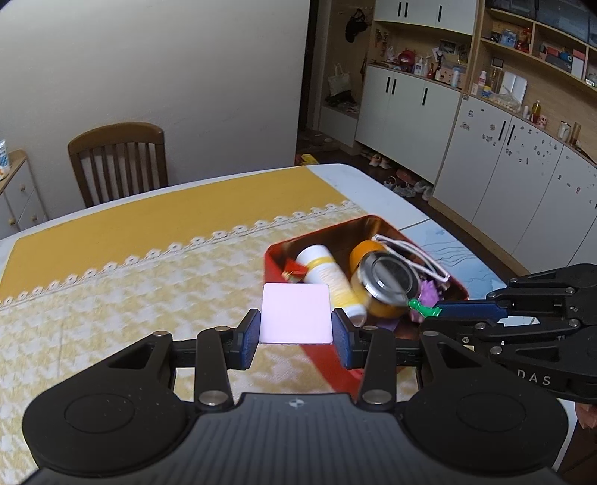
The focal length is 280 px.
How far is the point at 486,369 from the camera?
6.1 centimetres

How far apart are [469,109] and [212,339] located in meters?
2.134

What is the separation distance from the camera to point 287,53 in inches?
41.27

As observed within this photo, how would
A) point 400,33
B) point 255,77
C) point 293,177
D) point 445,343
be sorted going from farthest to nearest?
point 400,33 > point 255,77 > point 293,177 > point 445,343

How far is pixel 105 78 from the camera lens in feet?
2.371

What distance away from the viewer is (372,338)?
0.098 m

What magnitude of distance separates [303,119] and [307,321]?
10.662 ft

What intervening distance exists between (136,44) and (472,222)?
2271mm

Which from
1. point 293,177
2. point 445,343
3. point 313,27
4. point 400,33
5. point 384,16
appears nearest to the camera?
point 445,343

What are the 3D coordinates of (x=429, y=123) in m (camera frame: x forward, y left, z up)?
(1.827, -1.033, 0.973)

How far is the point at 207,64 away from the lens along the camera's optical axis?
916 millimetres

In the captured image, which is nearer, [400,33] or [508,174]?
[508,174]

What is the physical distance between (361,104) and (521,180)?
1613 millimetres

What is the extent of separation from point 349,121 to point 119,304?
109.40 inches

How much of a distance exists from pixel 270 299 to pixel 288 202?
364mm

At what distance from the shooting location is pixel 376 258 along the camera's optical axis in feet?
0.971

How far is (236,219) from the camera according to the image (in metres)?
0.453

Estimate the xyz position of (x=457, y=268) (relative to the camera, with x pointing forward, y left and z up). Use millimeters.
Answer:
(418, -273, -32)

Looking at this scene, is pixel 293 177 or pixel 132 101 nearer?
pixel 293 177

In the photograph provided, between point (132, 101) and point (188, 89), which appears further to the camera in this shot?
point (188, 89)

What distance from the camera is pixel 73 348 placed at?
9.39 inches

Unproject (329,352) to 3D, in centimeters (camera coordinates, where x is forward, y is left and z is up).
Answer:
(23.5, -2.9, -9.2)

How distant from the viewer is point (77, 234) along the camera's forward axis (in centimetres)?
38.4
